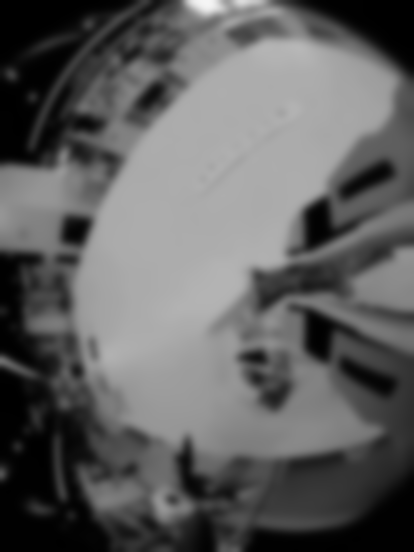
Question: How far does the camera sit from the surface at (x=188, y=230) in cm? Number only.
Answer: 37.8

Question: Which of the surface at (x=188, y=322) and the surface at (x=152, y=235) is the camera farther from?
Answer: surface at (x=152, y=235)

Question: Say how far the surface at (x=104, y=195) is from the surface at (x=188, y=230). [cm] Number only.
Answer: 286.6

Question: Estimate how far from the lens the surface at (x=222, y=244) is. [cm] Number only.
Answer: 31.9

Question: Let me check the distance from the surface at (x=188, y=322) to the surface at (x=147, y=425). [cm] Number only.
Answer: 53.6

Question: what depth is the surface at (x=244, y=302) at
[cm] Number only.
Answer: 26.1

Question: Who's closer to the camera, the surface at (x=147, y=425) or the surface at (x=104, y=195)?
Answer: surface at (x=147, y=425)

